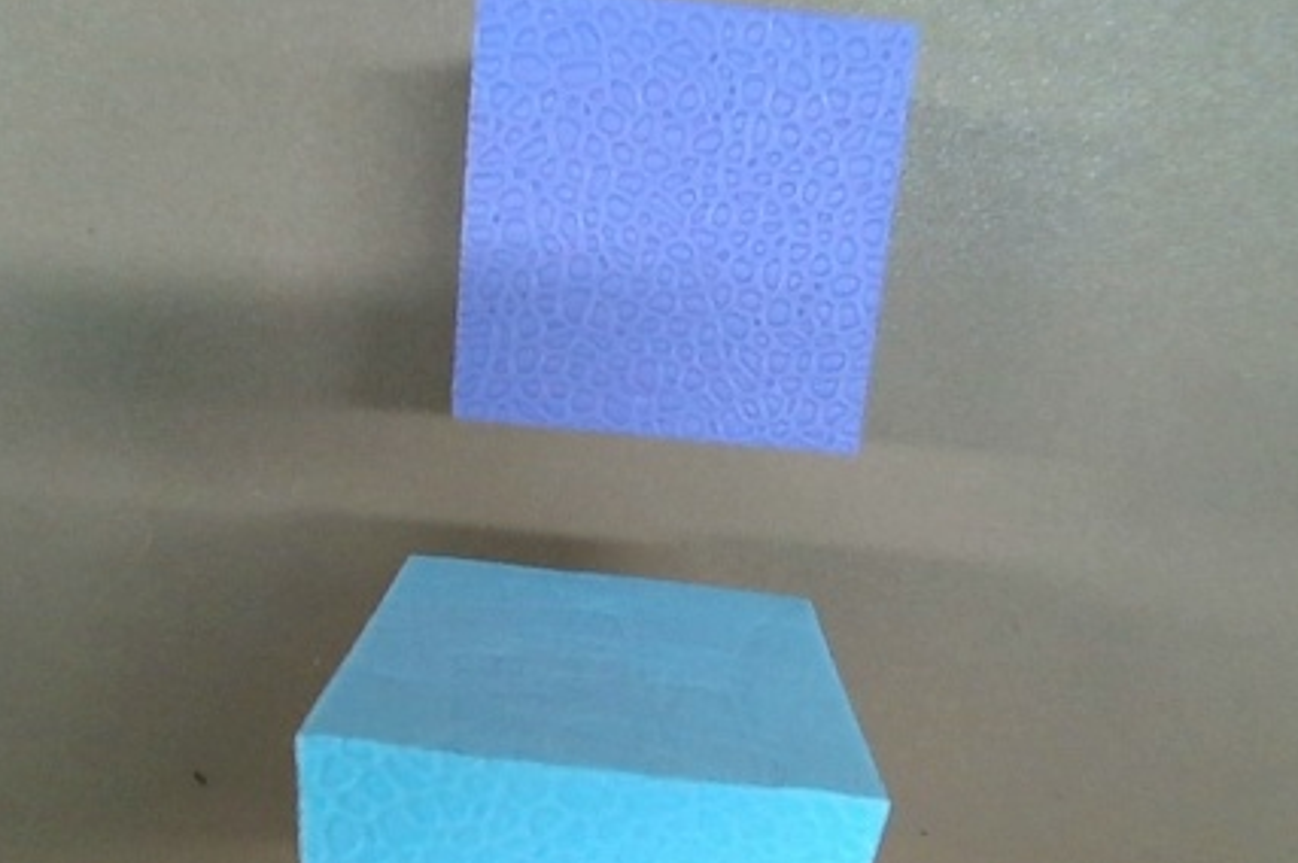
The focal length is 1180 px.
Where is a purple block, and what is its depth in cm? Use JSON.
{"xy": [682, 159], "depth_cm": 15.6}
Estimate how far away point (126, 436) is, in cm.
23.0
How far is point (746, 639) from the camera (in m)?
0.156
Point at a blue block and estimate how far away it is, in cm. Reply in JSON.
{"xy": [594, 803], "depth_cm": 12.0}
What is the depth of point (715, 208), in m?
0.158
